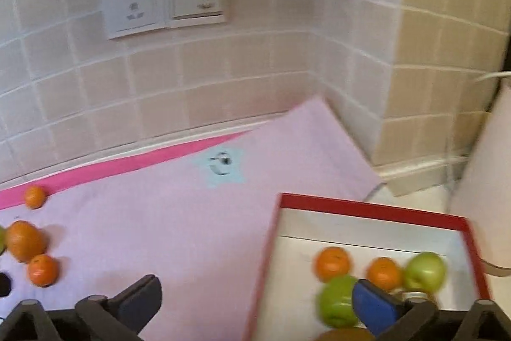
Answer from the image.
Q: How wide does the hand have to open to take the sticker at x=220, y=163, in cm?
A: about 5.8 centimeters
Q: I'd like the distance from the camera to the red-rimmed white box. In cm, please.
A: about 28.7 centimeters
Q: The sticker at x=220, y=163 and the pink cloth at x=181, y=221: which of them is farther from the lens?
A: the sticker
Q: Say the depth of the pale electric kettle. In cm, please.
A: about 27.6 centimeters
